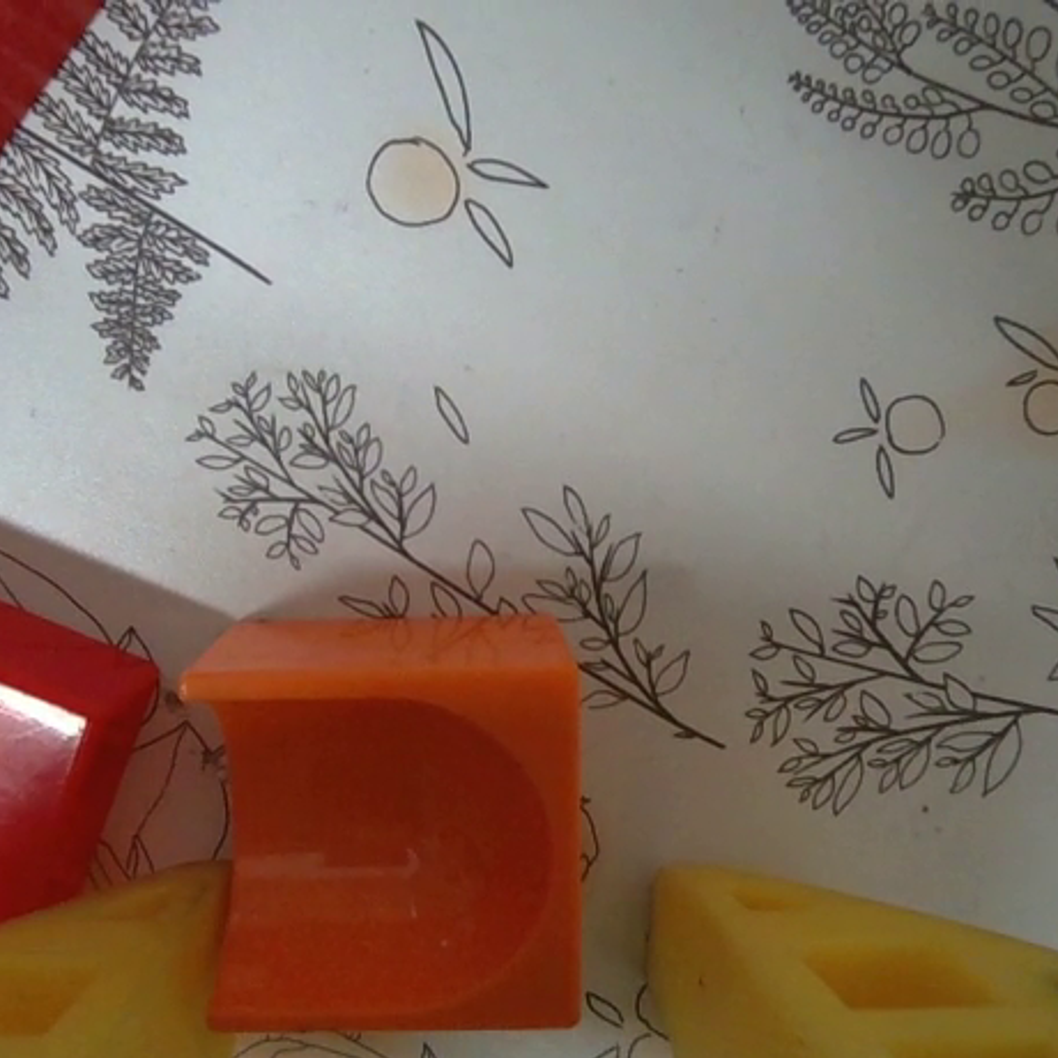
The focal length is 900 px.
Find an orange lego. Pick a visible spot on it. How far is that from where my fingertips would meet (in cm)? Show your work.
Where the fingertips would meet: at (452, 893), depth ≈ 9.3 cm
Orange lego: at (405, 898), depth ≈ 7.7 cm
Ahead = object depth - fingertip depth = 7.7 - 9.3 = -1.6 cm
Right of the fingertips ≈ -0.4 cm
Down from the fingertips ≈ -0.6 cm
Total distance = sqrt(ahead^2 + right^2 + down^2) = sqrt((-1.6)^2 + (-0.4)^2 + (-0.6)^2) = 1.8 cm
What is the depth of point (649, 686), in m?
0.089
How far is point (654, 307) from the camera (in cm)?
8.4
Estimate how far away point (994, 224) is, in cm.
8.2
